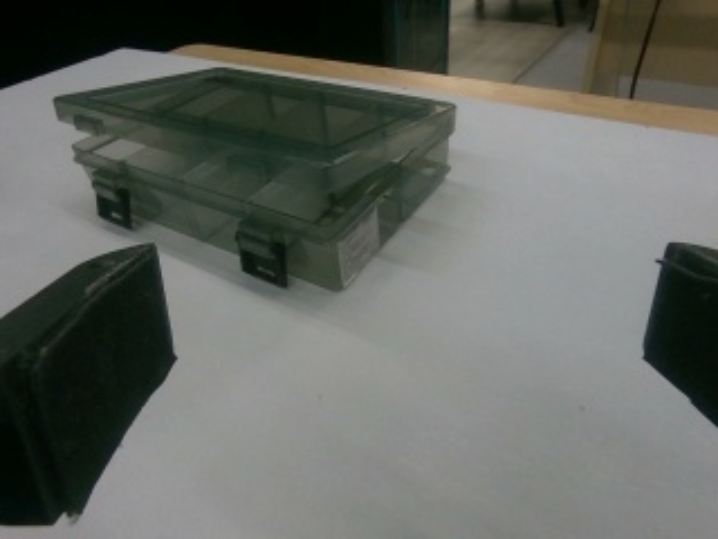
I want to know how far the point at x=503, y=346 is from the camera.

8.1 in

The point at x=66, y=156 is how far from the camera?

15.4 in

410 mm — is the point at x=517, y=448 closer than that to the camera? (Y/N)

Y

